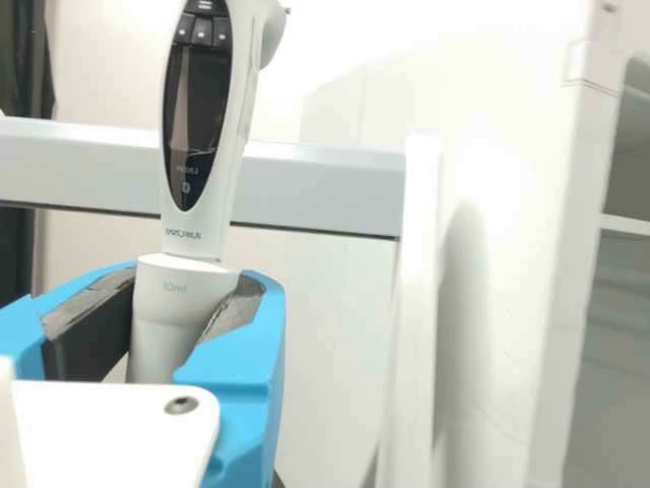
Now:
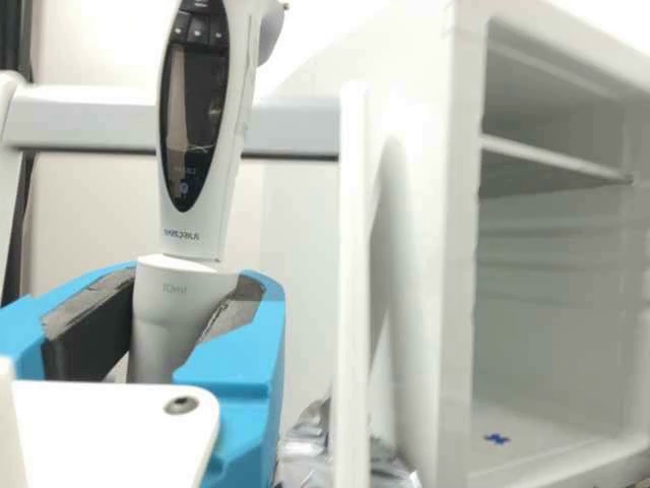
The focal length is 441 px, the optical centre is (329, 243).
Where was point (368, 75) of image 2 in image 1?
[438, 110]
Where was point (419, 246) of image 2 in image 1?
[497, 364]
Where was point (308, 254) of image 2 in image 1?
[341, 307]
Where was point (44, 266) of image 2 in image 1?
[57, 244]
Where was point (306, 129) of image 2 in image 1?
[357, 197]
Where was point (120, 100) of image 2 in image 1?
[117, 143]
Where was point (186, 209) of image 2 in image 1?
moved
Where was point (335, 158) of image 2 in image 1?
[393, 237]
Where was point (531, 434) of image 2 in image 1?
out of view
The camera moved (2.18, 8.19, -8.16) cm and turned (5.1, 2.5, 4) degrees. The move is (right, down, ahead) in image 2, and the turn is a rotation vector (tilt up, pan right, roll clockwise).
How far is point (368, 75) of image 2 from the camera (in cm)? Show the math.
In image 1: (438, 110)
Lens distortion: small
With the camera's turn undone = (438, 110) rotated by (-5.1, -2.5, -4) degrees = (408, 146)
Disparity in y = 146 − 75 = 71 px
Pixels from centre = 146 − 243 = -97 px
Depth = (focal length × move down − pixels from centre × move ahead) ÷ disparity = (441 × 8.19 − (-97) × (-8.16)) ÷ 71 = (3611.79 − 791.52) ÷ 71 = 2820.27 ÷ 71 = 39.7 cm
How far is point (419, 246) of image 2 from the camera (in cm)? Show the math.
In image 1: (497, 364)
Lens distortion: small
With the camera's turn undone = (497, 364) rotated by (-5.1, -2.5, -4) degrees = (489, 393)
Disparity in y = 393 − 246 = 147 px
Pixels from centre = 393 − 243 = 150 px
Depth = (focal length × move down − pixels from centre × move ahead) ÷ disparity = (441 × 8.19 − 150 × (-8.16)) ÷ 147 = (3611.79 − (-1224)) ÷ 147 = 4835.79 ÷ 147 = 32.9 cm
